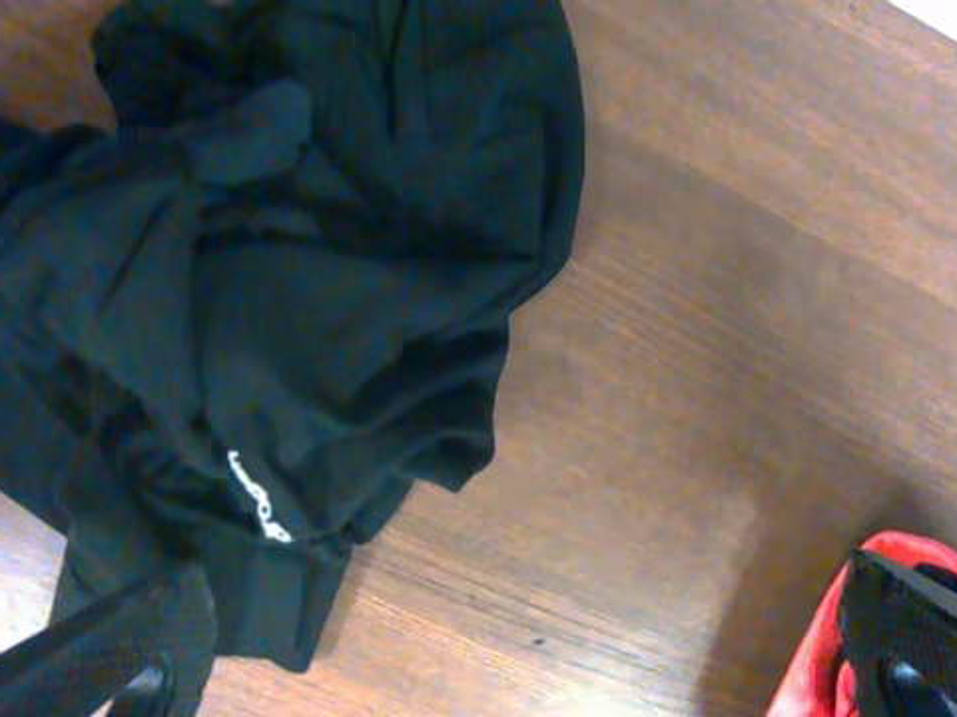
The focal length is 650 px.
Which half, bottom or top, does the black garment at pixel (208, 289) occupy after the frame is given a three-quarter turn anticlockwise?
top
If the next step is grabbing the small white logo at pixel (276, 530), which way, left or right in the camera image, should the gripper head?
left
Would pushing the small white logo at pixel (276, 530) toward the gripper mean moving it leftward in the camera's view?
no
